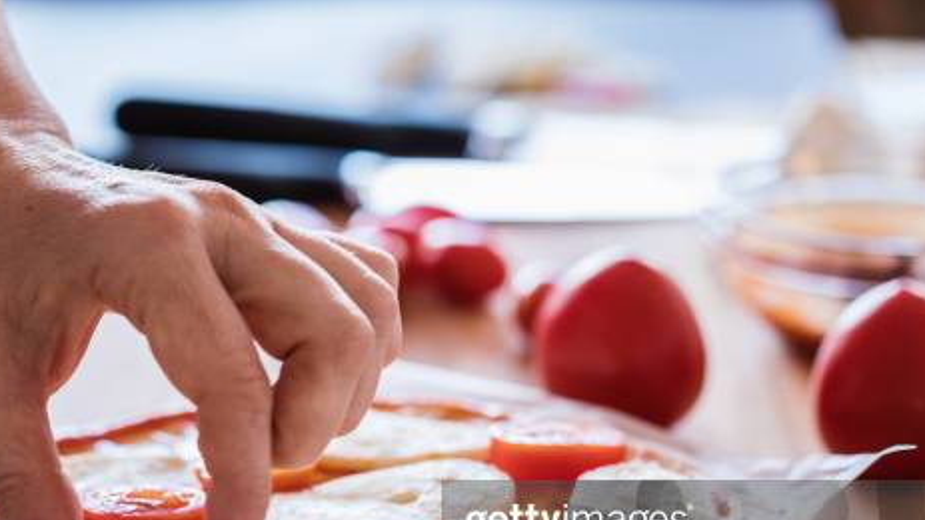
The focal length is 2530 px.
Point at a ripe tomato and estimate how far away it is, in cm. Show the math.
Position in the image: (622, 339)
Endpoints: (552, 291), (698, 395)
Size in the image = sqrt((698 - 552)^2 + (395 - 291)^2) = 179 px
True size ≈ 6.4 cm
Distance = focal length * true size / size in the image = 2530 * 6.4 / 179 = 90.5 cm
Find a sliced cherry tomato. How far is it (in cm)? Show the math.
Position in the image: (554, 449)
Endpoints: (490, 453), (626, 447)
Size in the image = sqrt((626 - 490)^2 + (453 - 447)^2) = 136 px
True size ≈ 4.3 cm
Distance = focal length * true size / size in the image = 2530 * 4.3 / 136 = 80.0 cm
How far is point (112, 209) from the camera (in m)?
0.660
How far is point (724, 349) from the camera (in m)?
1.010
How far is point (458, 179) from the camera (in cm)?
117.8
